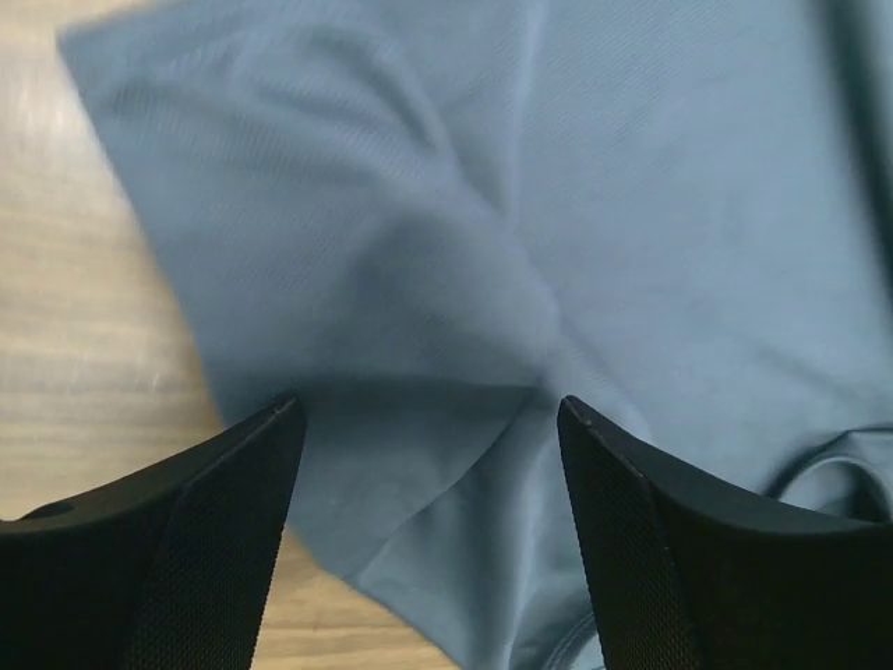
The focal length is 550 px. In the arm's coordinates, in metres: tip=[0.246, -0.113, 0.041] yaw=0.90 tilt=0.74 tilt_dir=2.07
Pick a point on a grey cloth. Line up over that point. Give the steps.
Grey cloth: pixel (438, 217)
Going straight down, the gripper lands at: (399, 383)
Gap right in the image ≈ 0.014 m
Gap up in the image ≈ 0.052 m
Image right, in the arm's axes = (cos(yaw), sin(yaw)) = (cos(0.90), sin(0.90)) = (0.622, 0.783)
Image up, in the arm's axes = (-sin(yaw), cos(yaw)) = (-0.783, 0.622)
Move = gap right * image right + gap up * image up = 0.014 * (0.622, 0.783) + 0.052 * (-0.783, 0.622) = (-0.032, 0.043) m
New position = tip + move = (0.246, -0.113) + (-0.032, 0.043) = (0.214, -0.070) m
Distance to move = sqrt((-0.032)^2 + 0.043^2) = 0.054 m
Already lined up (within 0.02 m)? 0.054 >= 0.02, so no
